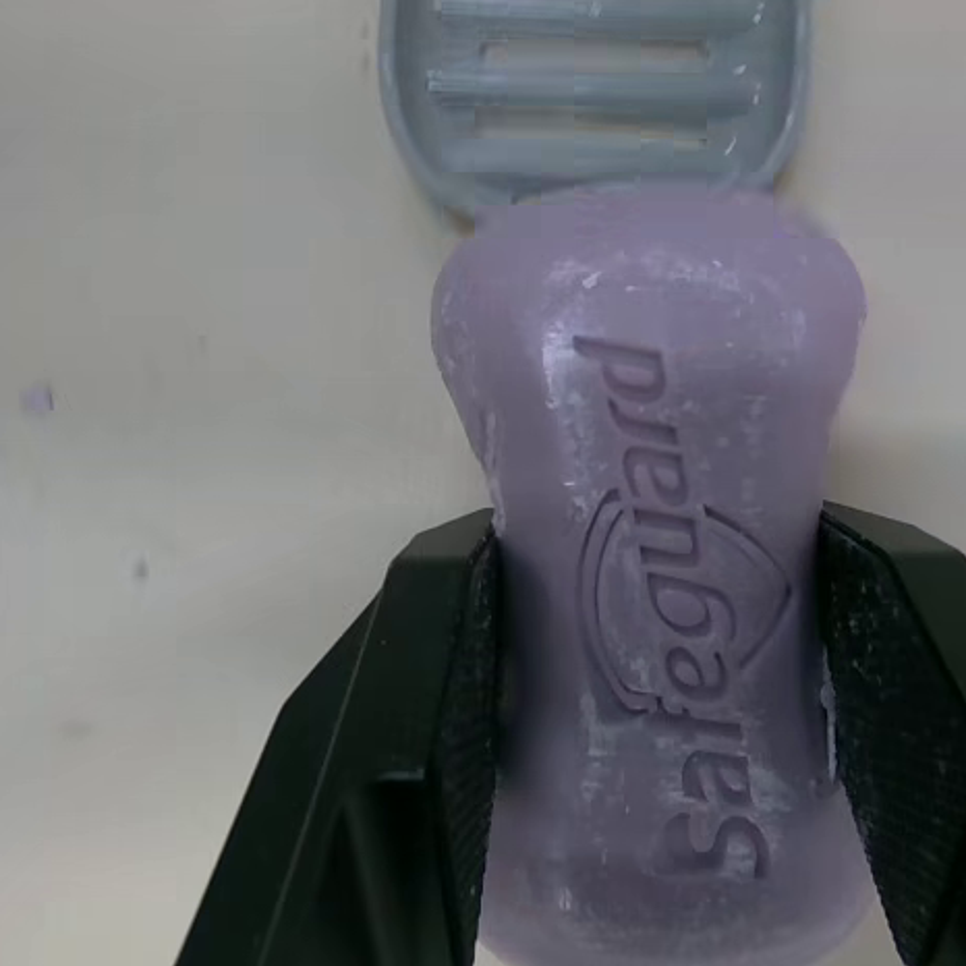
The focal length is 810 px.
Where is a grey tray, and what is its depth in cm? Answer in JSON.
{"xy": [529, 86], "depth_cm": 10.7}
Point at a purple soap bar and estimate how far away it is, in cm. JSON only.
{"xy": [645, 347], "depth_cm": 7.9}
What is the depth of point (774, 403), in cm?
8.1
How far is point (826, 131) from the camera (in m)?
0.108
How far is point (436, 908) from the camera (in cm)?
6.6
